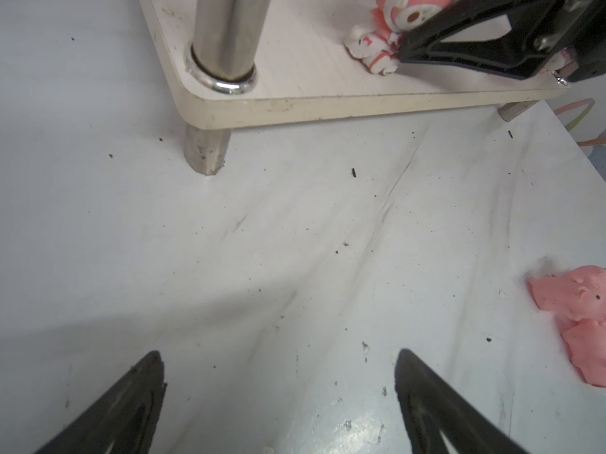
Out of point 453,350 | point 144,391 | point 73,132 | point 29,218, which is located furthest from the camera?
point 453,350

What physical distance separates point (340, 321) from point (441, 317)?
89 millimetres

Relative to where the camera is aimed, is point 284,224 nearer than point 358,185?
Yes

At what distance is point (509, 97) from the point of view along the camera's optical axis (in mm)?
273

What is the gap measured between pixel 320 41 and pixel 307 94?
4.7 centimetres

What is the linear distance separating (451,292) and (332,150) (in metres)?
0.14

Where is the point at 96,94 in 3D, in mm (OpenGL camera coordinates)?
(-126, 75, -142)

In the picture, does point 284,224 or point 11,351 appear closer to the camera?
point 11,351

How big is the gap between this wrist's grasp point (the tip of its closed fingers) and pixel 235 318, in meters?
0.05

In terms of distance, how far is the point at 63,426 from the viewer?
0.303ft

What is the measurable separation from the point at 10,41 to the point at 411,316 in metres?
0.30

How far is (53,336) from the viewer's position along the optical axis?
3.90 inches

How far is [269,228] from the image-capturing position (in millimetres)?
163

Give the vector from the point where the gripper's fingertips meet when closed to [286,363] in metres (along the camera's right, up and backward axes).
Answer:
(0.000, -0.020, -0.044)

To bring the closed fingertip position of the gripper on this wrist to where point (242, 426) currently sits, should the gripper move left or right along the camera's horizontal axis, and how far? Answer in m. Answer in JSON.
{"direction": "left", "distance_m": 0.020}

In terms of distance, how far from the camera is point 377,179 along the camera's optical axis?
22.9 centimetres

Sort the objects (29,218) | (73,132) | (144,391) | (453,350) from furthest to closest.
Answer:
(453,350), (73,132), (29,218), (144,391)

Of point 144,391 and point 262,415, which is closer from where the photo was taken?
point 144,391

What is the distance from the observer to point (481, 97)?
0.23 m

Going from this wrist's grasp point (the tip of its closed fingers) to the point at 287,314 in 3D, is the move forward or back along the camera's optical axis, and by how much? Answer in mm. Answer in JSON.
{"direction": "forward", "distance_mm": 54}

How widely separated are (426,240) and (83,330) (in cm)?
23.6

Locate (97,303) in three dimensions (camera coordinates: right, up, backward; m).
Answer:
(-0.094, -0.033, -0.109)

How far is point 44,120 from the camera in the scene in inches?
4.90

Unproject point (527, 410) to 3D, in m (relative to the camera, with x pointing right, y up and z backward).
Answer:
(0.163, -0.126, -0.206)

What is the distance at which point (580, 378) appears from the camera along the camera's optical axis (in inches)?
9.81

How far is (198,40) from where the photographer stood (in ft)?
0.30
